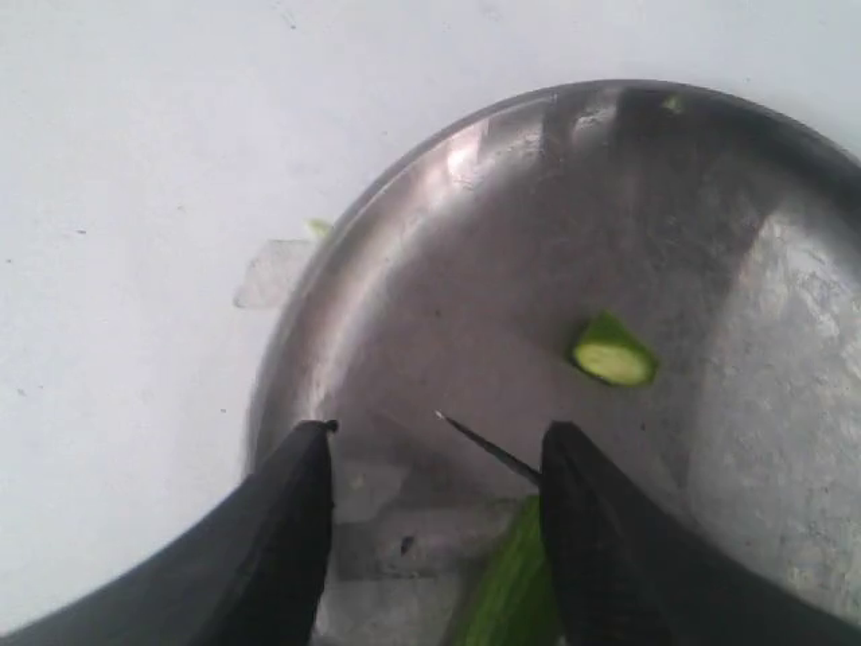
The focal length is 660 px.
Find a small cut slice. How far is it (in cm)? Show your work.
Location: (612, 354)
Edge pixels: (580, 331), (650, 381)
Apparent size = √((650 − 580)² + (381 − 331)²) = 86 px
True size ≈ 2.4 cm
Depth = focal length × true size / apparent size = 660 × 2.4 / 86 = 18.4 cm
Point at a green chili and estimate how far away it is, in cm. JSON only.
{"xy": [518, 592], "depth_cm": 16.7}
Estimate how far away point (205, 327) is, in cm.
18.1
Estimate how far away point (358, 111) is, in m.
0.205
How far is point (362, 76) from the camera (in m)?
0.210
